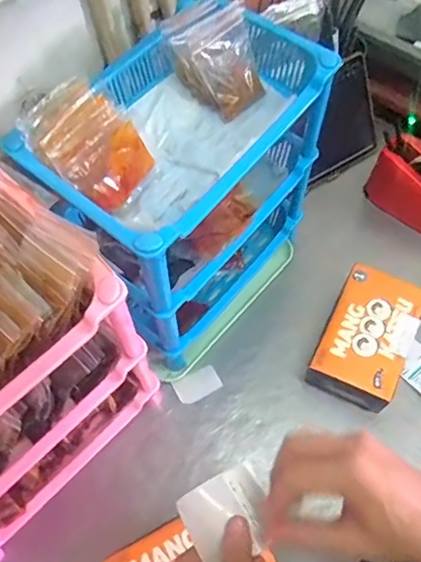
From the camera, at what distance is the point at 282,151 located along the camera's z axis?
2.238 ft

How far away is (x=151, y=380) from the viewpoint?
0.655m

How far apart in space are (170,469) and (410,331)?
37.1 cm

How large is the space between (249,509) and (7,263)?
28.5cm

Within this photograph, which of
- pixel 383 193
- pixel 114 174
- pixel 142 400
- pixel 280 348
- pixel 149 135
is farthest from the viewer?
pixel 383 193

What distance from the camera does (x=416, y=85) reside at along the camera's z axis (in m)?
0.888

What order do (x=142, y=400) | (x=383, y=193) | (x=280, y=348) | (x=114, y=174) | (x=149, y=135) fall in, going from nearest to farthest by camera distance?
(x=114, y=174) < (x=149, y=135) < (x=142, y=400) < (x=280, y=348) < (x=383, y=193)

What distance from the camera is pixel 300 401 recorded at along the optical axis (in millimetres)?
713

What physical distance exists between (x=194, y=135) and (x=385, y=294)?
34.9cm

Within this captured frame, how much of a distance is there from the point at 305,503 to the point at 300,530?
33 mm

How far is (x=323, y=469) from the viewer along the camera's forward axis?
33.9cm

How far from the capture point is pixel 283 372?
2.409 ft

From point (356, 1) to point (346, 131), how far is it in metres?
0.202

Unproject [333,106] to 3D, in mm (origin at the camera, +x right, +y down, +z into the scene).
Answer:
(218, -307, 907)

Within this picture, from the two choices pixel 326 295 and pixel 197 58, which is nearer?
pixel 197 58

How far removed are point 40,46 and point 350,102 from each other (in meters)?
0.528

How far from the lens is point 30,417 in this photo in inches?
20.32

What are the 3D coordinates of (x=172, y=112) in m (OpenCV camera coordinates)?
(-0.043, -0.188, 0.579)

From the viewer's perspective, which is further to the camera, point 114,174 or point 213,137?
point 213,137

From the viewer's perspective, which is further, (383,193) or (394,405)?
(383,193)

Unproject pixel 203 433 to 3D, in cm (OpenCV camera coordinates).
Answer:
(-1.0, 21.0, 69.8)

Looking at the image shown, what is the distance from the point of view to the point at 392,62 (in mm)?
886

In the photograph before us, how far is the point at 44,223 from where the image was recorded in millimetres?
436
